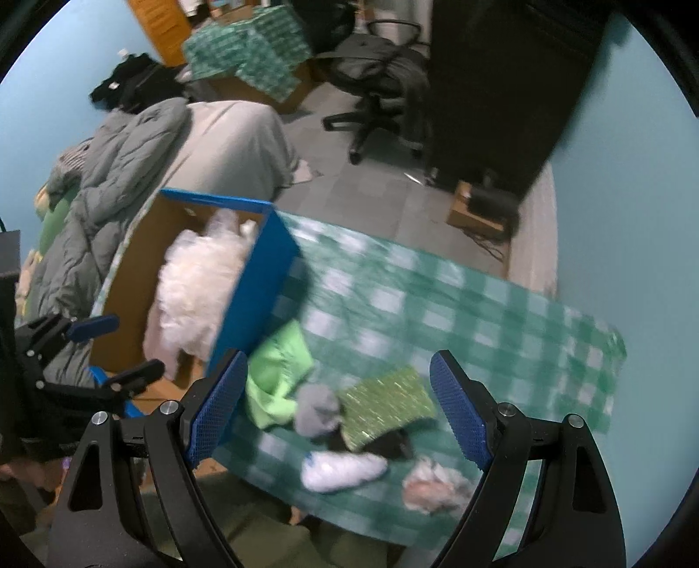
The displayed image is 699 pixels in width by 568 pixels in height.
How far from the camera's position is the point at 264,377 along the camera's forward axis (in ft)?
0.982

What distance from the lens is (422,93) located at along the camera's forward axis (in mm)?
856

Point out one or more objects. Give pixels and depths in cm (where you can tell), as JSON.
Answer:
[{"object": "tall dark cabinet", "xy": [502, 79], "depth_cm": 49.6}, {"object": "grey quilted duvet", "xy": [113, 144]}, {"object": "grey tiled floor", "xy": [332, 144], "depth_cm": 135.6}]

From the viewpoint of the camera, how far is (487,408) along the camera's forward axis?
0.070 m

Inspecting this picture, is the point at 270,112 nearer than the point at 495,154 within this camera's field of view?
No

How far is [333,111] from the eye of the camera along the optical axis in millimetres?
1465

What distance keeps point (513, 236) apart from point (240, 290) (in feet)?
3.807

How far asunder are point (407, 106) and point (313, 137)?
659mm

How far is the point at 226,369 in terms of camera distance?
0.094m

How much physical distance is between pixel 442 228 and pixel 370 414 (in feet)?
3.298

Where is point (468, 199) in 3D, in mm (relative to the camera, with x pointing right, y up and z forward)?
(530, 333, 966)

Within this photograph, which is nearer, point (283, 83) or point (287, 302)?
point (287, 302)

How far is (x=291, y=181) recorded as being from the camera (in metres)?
1.288

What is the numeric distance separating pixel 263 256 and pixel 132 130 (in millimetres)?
1123

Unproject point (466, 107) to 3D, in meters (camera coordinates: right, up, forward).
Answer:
(0.419, 0.568, 0.668)

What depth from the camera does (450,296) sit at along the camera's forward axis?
1.068 ft

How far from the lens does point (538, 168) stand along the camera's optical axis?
2.401 feet
